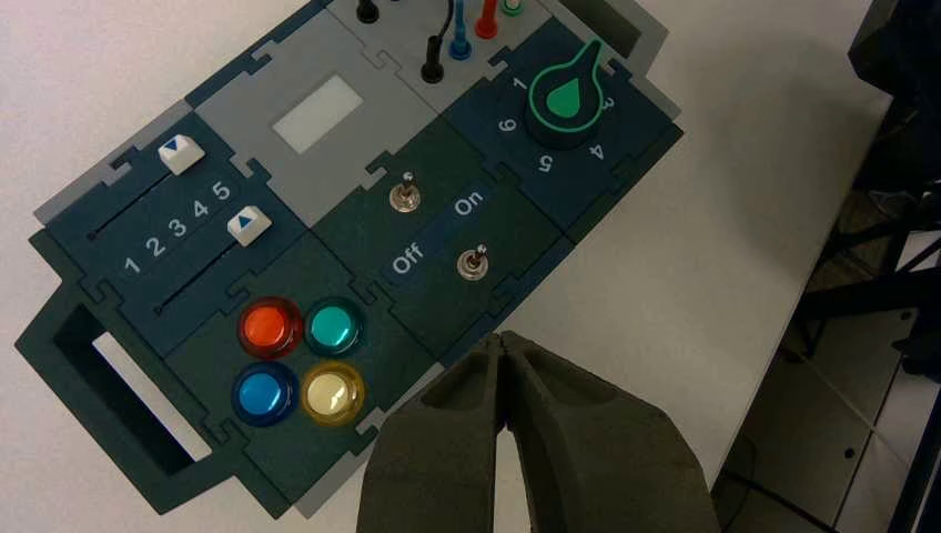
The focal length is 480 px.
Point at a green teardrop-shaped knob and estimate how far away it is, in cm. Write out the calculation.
Location: (566, 97)
Endpoints: (528, 94), (601, 94)
Size in the image = 601 - 528 = 73 px
True size ≈ 4.1 cm
Distance from the camera = focal length · true size / size in the image = 480 · 4.1 / 73 = 27.0 cm
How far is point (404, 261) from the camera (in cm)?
26.2
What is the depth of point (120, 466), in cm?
23.3
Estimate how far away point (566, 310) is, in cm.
34.7
